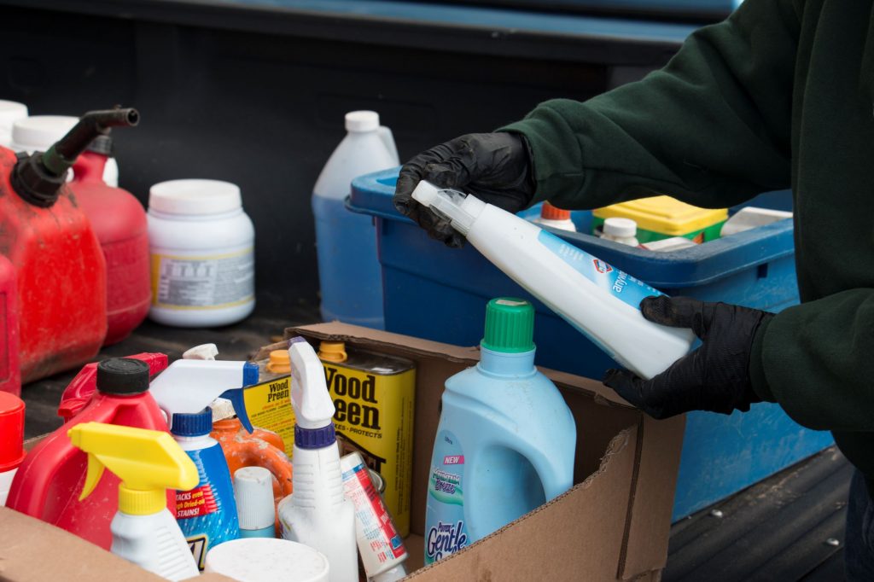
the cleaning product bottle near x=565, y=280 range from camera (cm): 150
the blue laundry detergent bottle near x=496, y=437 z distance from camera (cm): 148
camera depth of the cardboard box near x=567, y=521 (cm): 140
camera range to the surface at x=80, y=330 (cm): 221
